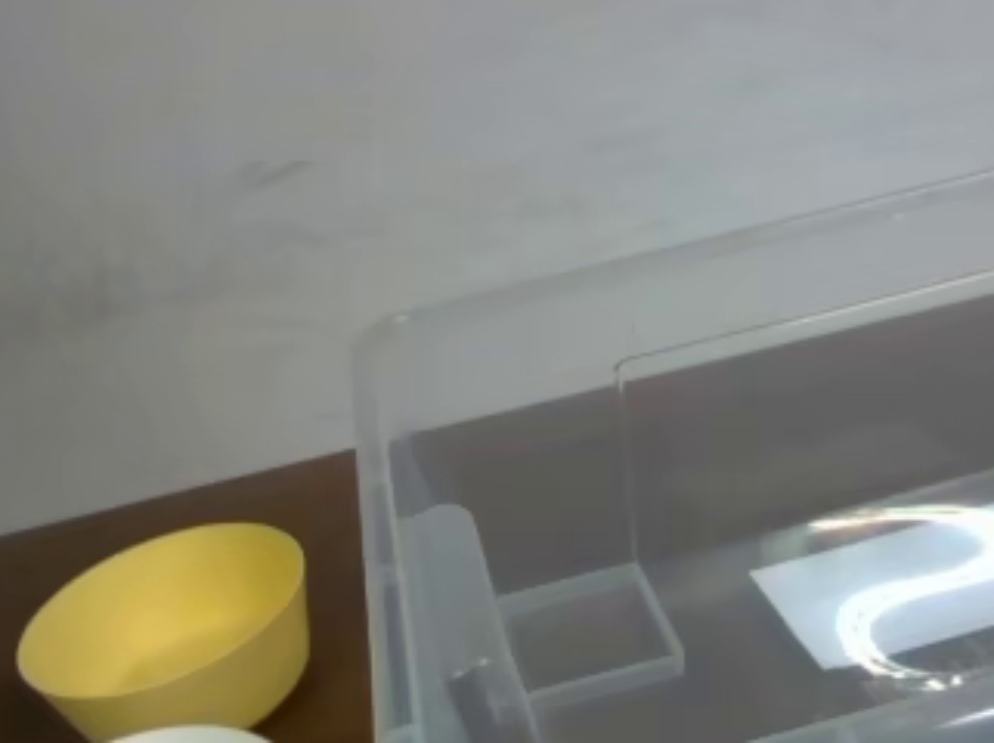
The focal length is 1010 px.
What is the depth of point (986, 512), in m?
0.423
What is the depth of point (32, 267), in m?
0.569
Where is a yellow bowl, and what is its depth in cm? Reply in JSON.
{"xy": [171, 639], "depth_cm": 44.6}
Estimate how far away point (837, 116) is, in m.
0.579
